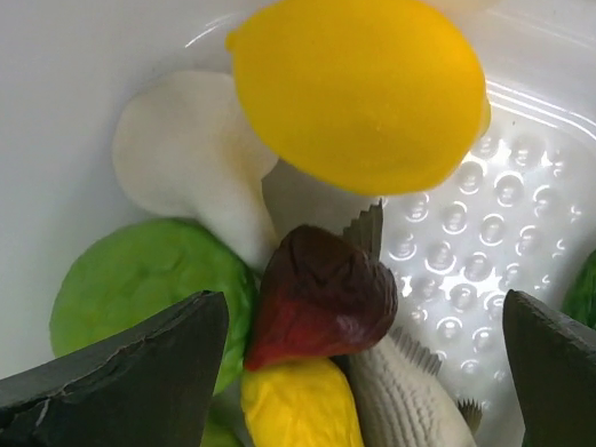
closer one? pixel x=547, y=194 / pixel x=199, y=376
Pixel x=199, y=376.

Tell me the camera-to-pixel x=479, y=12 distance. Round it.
19 cm.

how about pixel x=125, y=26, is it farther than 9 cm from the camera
Yes.

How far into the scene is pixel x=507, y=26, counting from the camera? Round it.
19 cm.

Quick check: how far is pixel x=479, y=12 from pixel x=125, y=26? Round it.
14 cm.

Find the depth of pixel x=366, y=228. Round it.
21 cm.

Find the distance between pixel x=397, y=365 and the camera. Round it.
21 cm.

